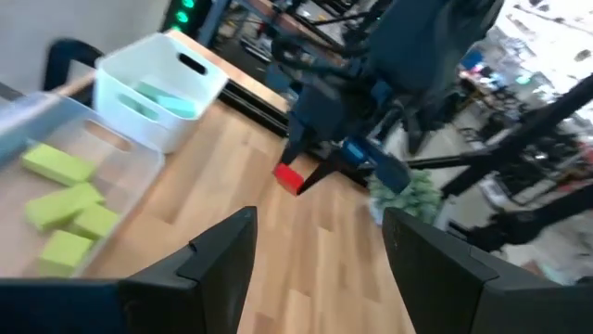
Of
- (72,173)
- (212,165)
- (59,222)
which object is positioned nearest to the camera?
(59,222)

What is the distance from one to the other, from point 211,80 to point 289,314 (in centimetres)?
41.0

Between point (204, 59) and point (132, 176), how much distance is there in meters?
0.265

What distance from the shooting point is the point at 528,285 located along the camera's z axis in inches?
2.28

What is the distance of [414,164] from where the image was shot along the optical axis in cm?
66.8

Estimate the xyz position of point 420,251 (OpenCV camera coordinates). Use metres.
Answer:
(0.034, 0.023, 0.083)

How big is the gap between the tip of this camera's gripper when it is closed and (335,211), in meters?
0.498

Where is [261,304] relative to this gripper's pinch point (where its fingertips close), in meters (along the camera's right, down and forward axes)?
(-0.056, 0.150, 0.265)

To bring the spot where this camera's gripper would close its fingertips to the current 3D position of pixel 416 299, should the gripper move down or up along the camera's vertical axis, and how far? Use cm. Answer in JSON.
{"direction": "down", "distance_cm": 1.8}

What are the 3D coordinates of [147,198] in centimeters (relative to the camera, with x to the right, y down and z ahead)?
(-19.3, 3.6, 38.3)

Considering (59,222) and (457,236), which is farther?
(457,236)

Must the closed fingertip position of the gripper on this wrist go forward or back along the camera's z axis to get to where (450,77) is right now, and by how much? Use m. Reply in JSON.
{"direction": "forward", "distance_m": 0.126}

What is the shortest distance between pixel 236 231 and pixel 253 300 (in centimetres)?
32.8

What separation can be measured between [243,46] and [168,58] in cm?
214.7

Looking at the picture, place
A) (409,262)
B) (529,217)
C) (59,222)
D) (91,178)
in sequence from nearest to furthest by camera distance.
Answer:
(409,262) < (59,222) < (91,178) < (529,217)

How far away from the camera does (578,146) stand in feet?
12.837

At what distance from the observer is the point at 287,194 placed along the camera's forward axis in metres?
0.552

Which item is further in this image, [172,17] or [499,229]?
[172,17]

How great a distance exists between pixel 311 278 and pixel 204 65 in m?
0.414

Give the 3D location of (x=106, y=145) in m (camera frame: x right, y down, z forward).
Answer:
(-0.257, -0.032, 0.397)

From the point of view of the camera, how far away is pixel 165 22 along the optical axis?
2.245 meters

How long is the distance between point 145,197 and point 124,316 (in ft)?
1.276

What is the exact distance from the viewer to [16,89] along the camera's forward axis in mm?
1314

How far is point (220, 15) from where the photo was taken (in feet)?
4.878

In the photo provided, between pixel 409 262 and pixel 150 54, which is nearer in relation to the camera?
pixel 409 262

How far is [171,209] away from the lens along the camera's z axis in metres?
0.393

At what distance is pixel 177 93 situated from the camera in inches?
21.61
